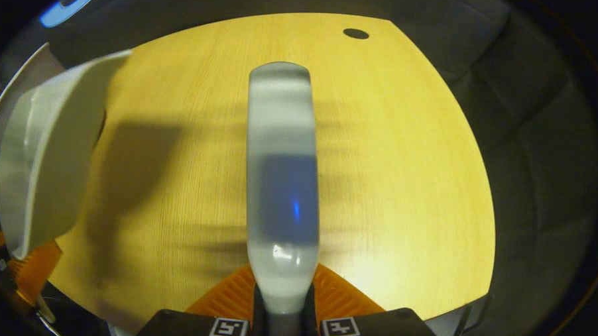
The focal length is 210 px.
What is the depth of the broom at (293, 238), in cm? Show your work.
Physical size ~ 3.5 cm
Edge pixels: (247, 238), (319, 238)
Size in the image = 319 - 247 = 72 px
Distance from the camera = focal length * physical size / size in the image = 210 * 3.5 / 72 = 10.2 cm
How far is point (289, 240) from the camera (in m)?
0.096
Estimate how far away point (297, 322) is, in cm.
8.9
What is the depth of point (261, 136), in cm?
10.4
